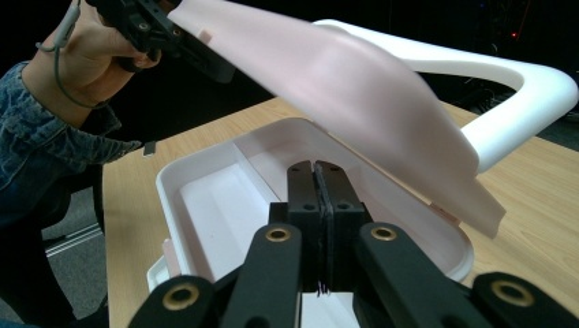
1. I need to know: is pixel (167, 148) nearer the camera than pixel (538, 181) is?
No.
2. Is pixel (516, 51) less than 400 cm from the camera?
Yes.
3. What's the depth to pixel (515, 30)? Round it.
About 162 cm.
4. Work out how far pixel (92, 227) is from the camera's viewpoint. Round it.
About 146 cm.
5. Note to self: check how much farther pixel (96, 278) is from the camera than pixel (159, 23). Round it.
About 101 cm.
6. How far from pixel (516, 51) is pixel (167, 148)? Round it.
About 196 cm.
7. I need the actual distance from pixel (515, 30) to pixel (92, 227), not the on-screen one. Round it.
About 246 cm.
